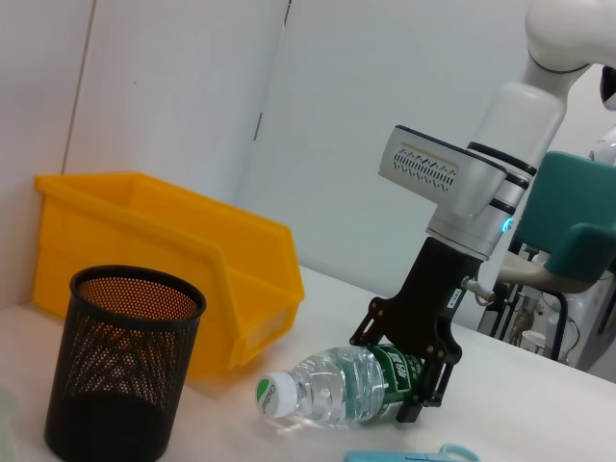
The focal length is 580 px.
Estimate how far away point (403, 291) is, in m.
0.51
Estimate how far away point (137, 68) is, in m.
0.57
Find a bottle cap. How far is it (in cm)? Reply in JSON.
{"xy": [276, 389], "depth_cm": 43.5}
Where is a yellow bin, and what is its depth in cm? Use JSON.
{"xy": [108, 218], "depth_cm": 47.4}
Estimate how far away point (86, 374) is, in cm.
33.9
